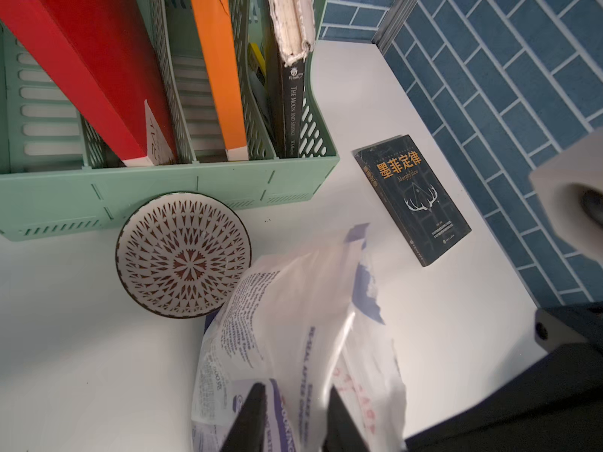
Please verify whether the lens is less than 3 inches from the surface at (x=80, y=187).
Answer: no
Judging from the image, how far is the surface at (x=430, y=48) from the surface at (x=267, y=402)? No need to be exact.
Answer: about 27 inches
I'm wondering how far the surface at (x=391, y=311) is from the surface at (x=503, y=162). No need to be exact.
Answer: about 16 inches
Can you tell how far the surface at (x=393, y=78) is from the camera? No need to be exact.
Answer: about 24 inches
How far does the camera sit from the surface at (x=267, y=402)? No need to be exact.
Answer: about 3 inches
